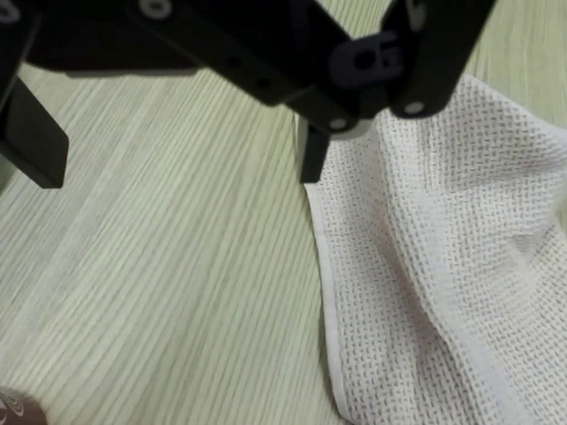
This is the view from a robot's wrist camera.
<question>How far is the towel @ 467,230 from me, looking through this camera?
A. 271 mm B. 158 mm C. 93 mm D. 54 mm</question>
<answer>A.</answer>
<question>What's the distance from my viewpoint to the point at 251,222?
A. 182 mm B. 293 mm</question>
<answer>B.</answer>
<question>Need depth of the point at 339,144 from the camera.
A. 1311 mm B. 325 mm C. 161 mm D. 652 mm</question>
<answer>B.</answer>
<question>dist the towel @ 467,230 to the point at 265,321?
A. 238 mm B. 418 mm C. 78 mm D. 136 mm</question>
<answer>D.</answer>
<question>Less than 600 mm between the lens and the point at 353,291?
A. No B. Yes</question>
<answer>B.</answer>
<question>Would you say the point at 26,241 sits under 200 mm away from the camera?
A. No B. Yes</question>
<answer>A.</answer>
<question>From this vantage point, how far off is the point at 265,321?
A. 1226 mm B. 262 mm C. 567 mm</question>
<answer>B.</answer>
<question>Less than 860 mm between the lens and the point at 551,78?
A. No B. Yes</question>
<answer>B.</answer>
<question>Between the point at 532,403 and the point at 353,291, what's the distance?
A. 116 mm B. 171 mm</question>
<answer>A.</answer>
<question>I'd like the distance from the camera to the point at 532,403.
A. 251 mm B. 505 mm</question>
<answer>A.</answer>
